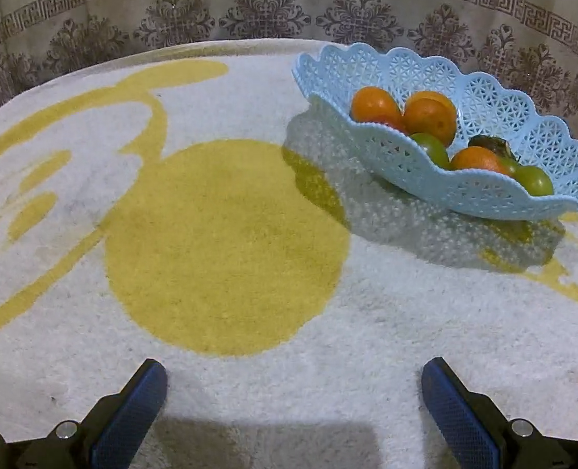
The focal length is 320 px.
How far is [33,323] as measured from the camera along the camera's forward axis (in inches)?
4.67

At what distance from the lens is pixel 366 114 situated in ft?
0.67

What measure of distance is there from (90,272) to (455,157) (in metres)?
0.21

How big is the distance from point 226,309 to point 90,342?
0.214 ft

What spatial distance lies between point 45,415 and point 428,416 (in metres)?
0.16

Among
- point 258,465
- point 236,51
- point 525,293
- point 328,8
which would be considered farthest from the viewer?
point 328,8

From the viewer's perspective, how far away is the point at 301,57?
0.19 meters

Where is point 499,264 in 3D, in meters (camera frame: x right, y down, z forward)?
(0.110, 0.012, 0.139)

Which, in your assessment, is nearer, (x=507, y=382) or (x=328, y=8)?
(x=507, y=382)

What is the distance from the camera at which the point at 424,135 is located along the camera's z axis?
0.544 feet

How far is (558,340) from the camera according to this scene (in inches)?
4.20

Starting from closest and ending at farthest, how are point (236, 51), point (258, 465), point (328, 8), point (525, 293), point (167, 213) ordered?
1. point (258, 465)
2. point (525, 293)
3. point (167, 213)
4. point (236, 51)
5. point (328, 8)

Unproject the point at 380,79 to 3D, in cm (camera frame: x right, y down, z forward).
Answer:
(7.8, -13.7, 24.7)

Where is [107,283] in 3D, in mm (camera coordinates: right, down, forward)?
(-90, 22, 137)

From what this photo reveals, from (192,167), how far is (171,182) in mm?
18

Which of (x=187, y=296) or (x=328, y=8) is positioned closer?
(x=187, y=296)

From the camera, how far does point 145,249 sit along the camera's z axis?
0.15 metres

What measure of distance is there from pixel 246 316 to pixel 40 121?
0.36 meters

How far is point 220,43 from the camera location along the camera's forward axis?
39.5 centimetres

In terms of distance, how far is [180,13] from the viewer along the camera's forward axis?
1.394ft

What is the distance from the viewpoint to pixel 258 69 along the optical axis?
13.22 inches

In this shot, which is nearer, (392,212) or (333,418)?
(333,418)

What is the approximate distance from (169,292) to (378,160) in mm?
114
